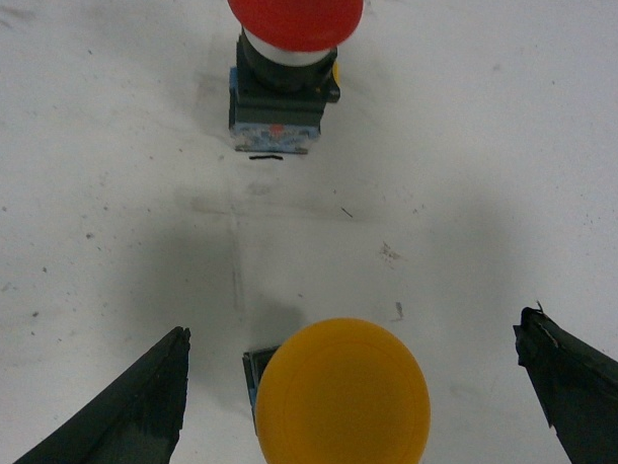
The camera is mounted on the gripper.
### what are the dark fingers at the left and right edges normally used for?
Gripping and holding objects

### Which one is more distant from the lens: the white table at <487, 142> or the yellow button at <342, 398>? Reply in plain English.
It would be the white table.

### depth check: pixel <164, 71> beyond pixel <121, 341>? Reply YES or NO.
YES.

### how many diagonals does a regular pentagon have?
A regular pentagon has five diagonals.

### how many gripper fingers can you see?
Two gripper fingers are visible.

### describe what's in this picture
A red dome-topped object on a dark base and an orange round-topped one sit on a scuffed white surface, with dark gripper fingers at the lower sides.

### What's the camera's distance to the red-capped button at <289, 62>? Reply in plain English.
Around 5.0 inches.

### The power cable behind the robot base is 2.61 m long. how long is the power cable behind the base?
The power cable is 2.61 m long.

